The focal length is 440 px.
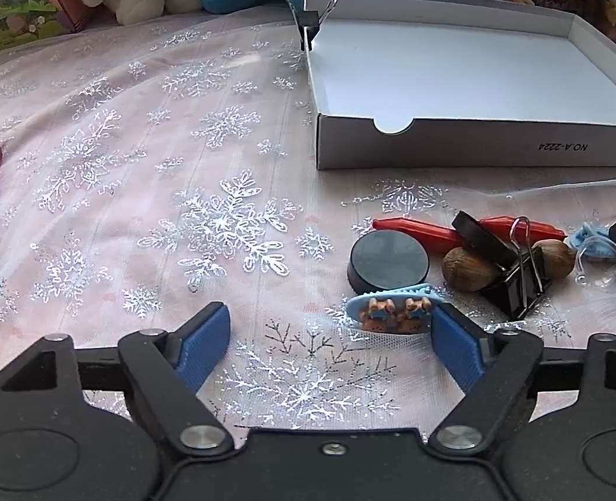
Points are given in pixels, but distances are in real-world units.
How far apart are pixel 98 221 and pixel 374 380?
15.5cm

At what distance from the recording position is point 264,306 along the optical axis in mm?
176

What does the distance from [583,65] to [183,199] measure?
38.7 cm

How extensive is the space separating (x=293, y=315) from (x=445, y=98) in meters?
0.201

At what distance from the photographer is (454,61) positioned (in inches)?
12.73

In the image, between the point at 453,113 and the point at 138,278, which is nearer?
the point at 138,278

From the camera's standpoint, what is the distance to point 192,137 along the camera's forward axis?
0.255 meters

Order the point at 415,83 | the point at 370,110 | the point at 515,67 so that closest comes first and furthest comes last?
the point at 370,110 < the point at 415,83 < the point at 515,67

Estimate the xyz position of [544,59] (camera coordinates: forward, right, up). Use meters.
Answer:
(0.340, 0.222, 0.176)

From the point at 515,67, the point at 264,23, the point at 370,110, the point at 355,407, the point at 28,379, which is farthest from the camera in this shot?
the point at 264,23

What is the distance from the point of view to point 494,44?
0.352 m

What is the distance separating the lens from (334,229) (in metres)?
0.204

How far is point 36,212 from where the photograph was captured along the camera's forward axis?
0.211 metres

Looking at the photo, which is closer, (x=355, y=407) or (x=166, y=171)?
(x=355, y=407)

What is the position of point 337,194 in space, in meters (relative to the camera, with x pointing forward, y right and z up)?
(0.220, 0.015, 0.028)

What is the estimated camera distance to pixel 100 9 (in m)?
0.439

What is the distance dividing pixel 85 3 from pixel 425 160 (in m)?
0.421

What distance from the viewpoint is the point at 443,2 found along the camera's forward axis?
360 millimetres

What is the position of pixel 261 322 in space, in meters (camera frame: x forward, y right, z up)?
(0.170, -0.018, -0.028)

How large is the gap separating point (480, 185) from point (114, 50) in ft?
1.140

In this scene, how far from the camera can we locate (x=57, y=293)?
0.176 m

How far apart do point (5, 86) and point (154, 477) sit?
42.2cm

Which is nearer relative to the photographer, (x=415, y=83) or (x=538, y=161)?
(x=538, y=161)
